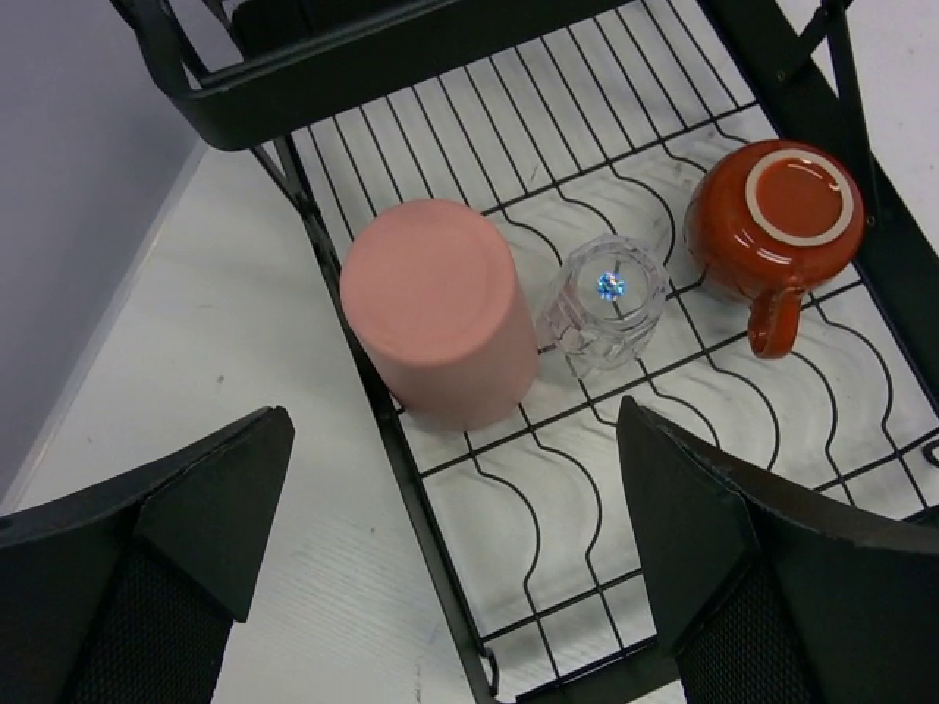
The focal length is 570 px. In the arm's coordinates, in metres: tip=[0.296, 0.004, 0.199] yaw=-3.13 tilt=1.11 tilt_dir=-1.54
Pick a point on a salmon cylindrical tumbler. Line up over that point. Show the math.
Salmon cylindrical tumbler: pixel (435, 307)
Spot straight below the gripper: (472, 483)
Error right in the image ≈ -0.006 m
Error up in the image ≈ 0.050 m
Image right, in the arm's axes = (cos(yaw), sin(yaw)) = (cos(-3.13), sin(-3.13)) = (-1.000, -0.012)
Image up, in the arm's axes = (-sin(yaw), cos(yaw)) = (0.012, -1.000)
Move = error right × image right + error up × image up = -0.006 × (-1.000, -0.012) + 0.050 × (0.012, -1.000) = (0.007, -0.050) m
Goal = tip + move = (0.296, 0.004) + (0.007, -0.050) = (0.303, -0.046) m
Distance to move = √(0.007² + (-0.050)²) = 0.050 m
Lined up already (within 0.02 m)? 0.050 ≥ 0.02, so no
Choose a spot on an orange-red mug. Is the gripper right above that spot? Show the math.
Orange-red mug: pixel (773, 219)
Spot straight below the gripper: (472, 483)
Error right in the image ≈ 0.144 m
Error up in the image ≈ 0.115 m
Image right, in the arm's axes = (cos(yaw), sin(yaw)) = (cos(-3.13), sin(-3.13)) = (-1.000, -0.012)
Image up, in the arm's axes = (-sin(yaw), cos(yaw)) = (0.012, -1.000)
Move = error right × image right + error up × image up = 0.144 × (-1.000, -0.012) + 0.115 × (0.012, -1.000) = (-0.143, -0.117) m
Goal = tip + move = (0.296, 0.004) + (-0.143, -0.117) = (0.153, -0.113) m
Distance to move = √((-0.143)² + (-0.117)²) = 0.185 m
Lined up (within 0.02 m)? 0.185 ≥ 0.02, so no
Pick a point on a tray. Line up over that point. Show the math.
Tray: pixel (581, 132)
Spot straight below the gripper: (472, 483)
Error right in the image ≈ 0.071 m
Error up in the image ≈ 0.218 m
Image right, in the arm's axes = (cos(yaw), sin(yaw)) = (cos(-3.13), sin(-3.13)) = (-1.000, -0.012)
Image up, in the arm's axes = (-sin(yaw), cos(yaw)) = (0.012, -1.000)
Move = error right × image right + error up × image up = 0.071 × (-1.000, -0.012) + 0.218 × (0.012, -1.000) = (-0.068, -0.219) m
Goal = tip + move = (0.296, 0.004) + (-0.068, -0.219) = (0.228, -0.215) m
Distance to move = √((-0.068)² + (-0.219)²) = 0.229 m
Lined up already (within 0.02 m)? 0.229 ≥ 0.02, so no
